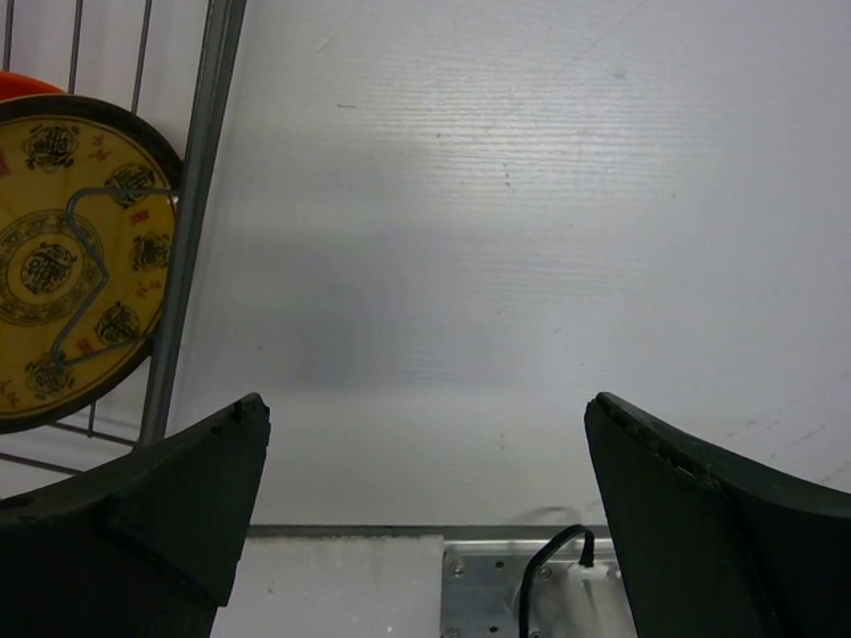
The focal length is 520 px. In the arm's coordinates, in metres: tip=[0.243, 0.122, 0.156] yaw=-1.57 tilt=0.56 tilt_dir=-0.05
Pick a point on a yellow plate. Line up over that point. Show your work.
Yellow plate: at (67, 273)
Where the gripper would land: (417, 284)
Error right in the picture ≈ -0.160 m
Error up in the picture ≈ 0.021 m
Picture right, in the arm's axes = (cos(yaw), sin(yaw)) = (cos(-1.57), sin(-1.57)) = (0.001, -1.000)
Picture up, in the arm's axes = (-sin(yaw), cos(yaw)) = (1.000, 0.001)
Move = error right × picture right + error up × picture up = -0.160 × (0.001, -1.000) + 0.021 × (1.000, 0.001) = (0.021, 0.160) m
Target = tip + move = (0.243, 0.122) + (0.021, 0.160) = (0.264, 0.282) m
Distance to move = √(0.021² + 0.160²) = 0.161 m
Lined up before the move (within 0.02 m)? 0.161 ≥ 0.02, so no
